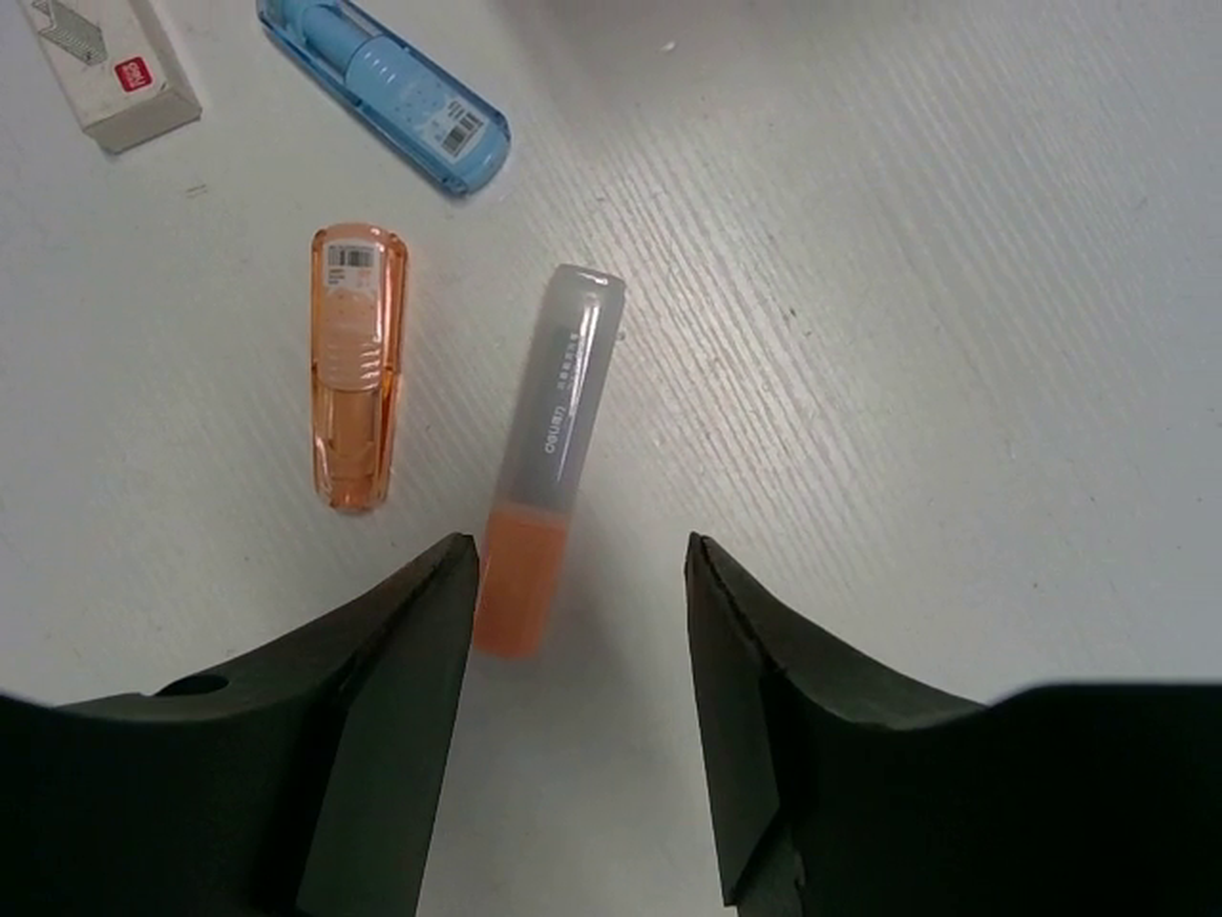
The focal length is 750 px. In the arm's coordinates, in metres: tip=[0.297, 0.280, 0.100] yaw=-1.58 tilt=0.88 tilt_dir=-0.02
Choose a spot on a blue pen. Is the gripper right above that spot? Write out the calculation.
Blue pen: pixel (451, 134)
Going straight down, the gripper lands at: (587, 519)
Offset right in the image ≈ -0.040 m
Offset up in the image ≈ 0.113 m
Image right, in the arm's axes = (cos(yaw), sin(yaw)) = (cos(-1.58), sin(-1.58)) = (-0.009, -1.000)
Image up, in the arm's axes = (-sin(yaw), cos(yaw)) = (1.000, -0.009)
Move = offset right · image right + offset up · image up = -0.040 · (-0.009, -1.000) + 0.113 · (1.000, -0.009) = (0.113, 0.039) m
Target = tip + move = (0.297, 0.280) + (0.113, 0.039) = (0.410, 0.319) m
Distance to move = √(0.113² + 0.039²) = 0.120 m
Lined up (within 0.02 m)? 0.120 ≥ 0.02, so no
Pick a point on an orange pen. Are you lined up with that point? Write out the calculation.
Orange pen: pixel (583, 304)
Going straight down, the gripper lands at: (587, 519)
Offset right in the image ≈ -0.002 m
Offset up in the image ≈ 0.065 m
Image right, in the arm's axes = (cos(yaw), sin(yaw)) = (cos(-1.58), sin(-1.58)) = (-0.009, -1.000)
Image up, in the arm's axes = (-sin(yaw), cos(yaw)) = (1.000, -0.009)
Move = offset right · image right + offset up · image up = -0.002 · (-0.009, -1.000) + 0.065 · (1.000, -0.009) = (0.065, 0.001) m
Target = tip + move = (0.297, 0.280) + (0.065, 0.001) = (0.362, 0.281) m
Distance to move = √(0.065² + 0.001²) = 0.065 m
Lined up (within 0.02 m)? 0.065 ≥ 0.02, so no
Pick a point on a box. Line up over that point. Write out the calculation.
Box: pixel (107, 48)
Going straight down, the gripper lands at: (587, 519)
Offset right in the image ≈ -0.138 m
Offset up in the image ≈ 0.135 m
Image right, in the arm's axes = (cos(yaw), sin(yaw)) = (cos(-1.58), sin(-1.58)) = (-0.009, -1.000)
Image up, in the arm's axes = (-sin(yaw), cos(yaw)) = (1.000, -0.009)
Move = offset right · image right + offset up · image up = -0.138 · (-0.009, -1.000) + 0.135 · (1.000, -0.009) = (0.136, 0.137) m
Target = tip + move = (0.297, 0.280) + (0.136, 0.137) = (0.433, 0.417) m
Distance to move = √(0.136² + 0.137²) = 0.193 m
Already lined up (within 0.02 m)? 0.193 ≥ 0.02, so no
